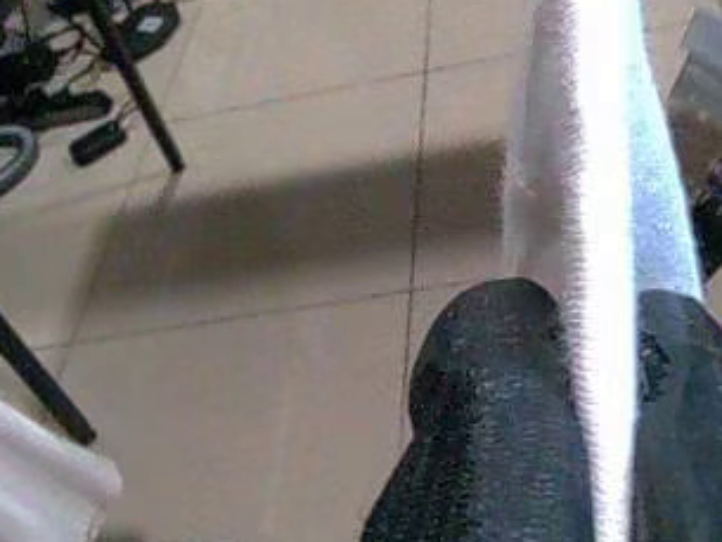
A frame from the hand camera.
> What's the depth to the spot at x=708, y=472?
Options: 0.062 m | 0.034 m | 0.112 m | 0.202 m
0.062 m
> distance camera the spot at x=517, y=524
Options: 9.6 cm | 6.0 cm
6.0 cm
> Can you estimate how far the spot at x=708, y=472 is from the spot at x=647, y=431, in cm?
0.6 cm.
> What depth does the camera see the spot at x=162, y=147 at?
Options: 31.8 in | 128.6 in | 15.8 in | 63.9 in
63.9 in
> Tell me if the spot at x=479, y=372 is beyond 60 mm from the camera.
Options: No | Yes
Yes
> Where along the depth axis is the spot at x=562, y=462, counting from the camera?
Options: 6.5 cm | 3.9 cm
6.5 cm
